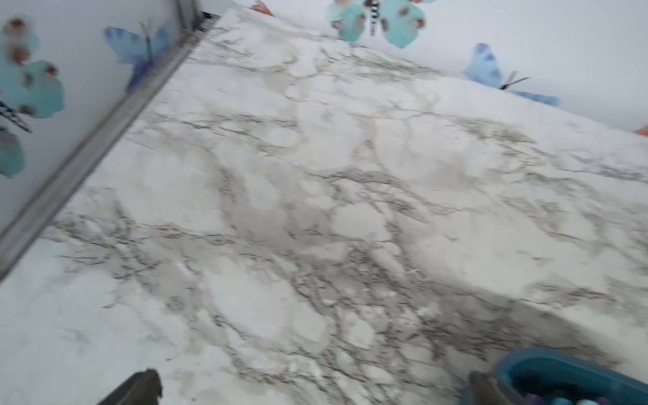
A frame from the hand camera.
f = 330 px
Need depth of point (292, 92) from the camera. 40.6 centimeters
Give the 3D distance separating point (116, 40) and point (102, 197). 23.7 centimeters
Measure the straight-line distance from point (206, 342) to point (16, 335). 14.6 centimeters
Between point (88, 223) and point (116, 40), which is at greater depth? Point (116, 40)
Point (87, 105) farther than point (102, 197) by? 10.5 centimeters
